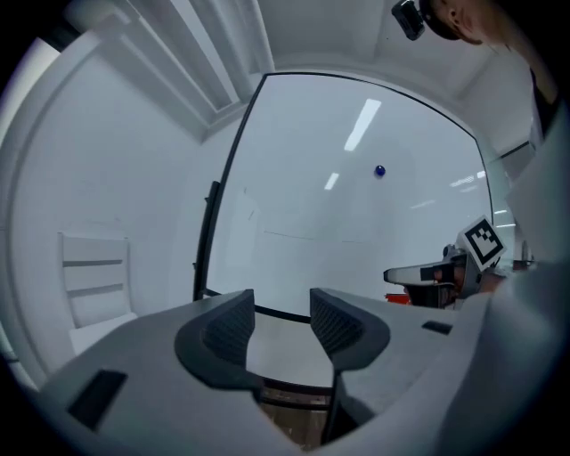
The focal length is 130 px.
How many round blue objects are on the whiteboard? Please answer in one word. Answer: One
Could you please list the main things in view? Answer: Whiteboard, blue magnet, gripper jaws, black-and-white square marker, part of a person
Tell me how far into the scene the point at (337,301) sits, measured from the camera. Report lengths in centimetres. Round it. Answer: 7 centimetres
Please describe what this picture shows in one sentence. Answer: A wide-angle view past a pair of dark gripper jaws shows a black-framed whiteboard with a round blue magnet on it, with another gripper-like device and part of a person on the right.
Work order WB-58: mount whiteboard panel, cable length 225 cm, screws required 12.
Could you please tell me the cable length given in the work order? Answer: The cable length given is 225 cm.
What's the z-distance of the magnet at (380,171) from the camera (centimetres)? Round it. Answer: 32 centimetres
